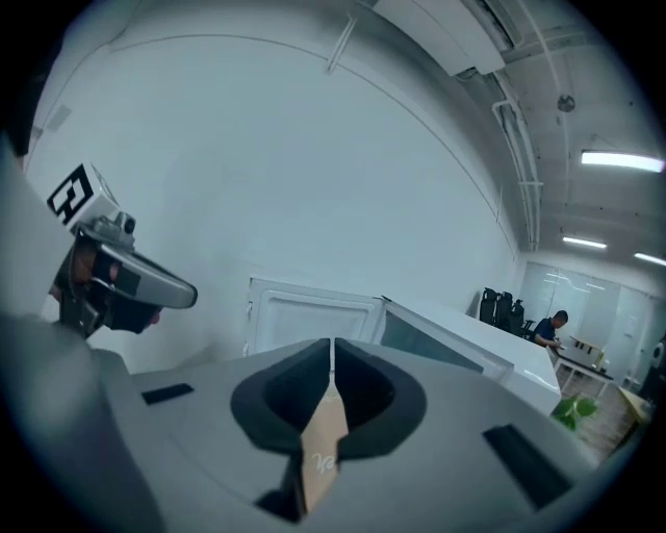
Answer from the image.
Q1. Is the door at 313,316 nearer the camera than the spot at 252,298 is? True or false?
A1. false

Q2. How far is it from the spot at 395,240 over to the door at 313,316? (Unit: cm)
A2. 66.9 cm

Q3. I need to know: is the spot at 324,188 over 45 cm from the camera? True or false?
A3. true

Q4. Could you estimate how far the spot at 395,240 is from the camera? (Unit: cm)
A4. 84.2 cm

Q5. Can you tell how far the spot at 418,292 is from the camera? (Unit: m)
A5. 1.016 m

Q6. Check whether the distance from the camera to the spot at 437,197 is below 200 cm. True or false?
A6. true

